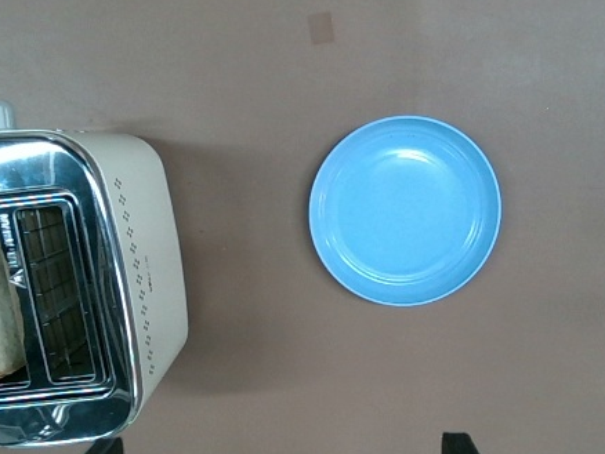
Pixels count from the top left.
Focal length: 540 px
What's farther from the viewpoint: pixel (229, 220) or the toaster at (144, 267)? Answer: pixel (229, 220)
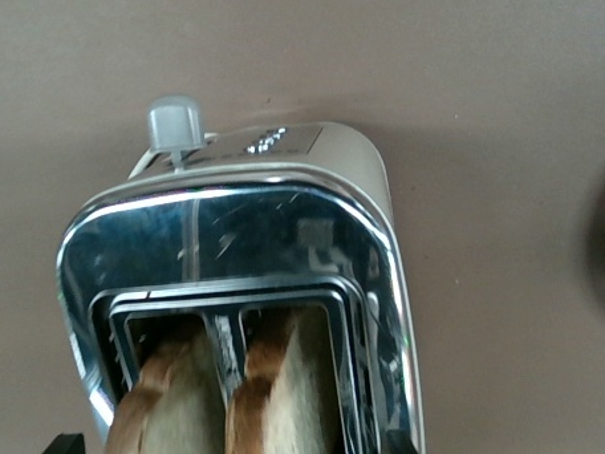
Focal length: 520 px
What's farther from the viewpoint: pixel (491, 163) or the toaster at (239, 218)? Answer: pixel (491, 163)
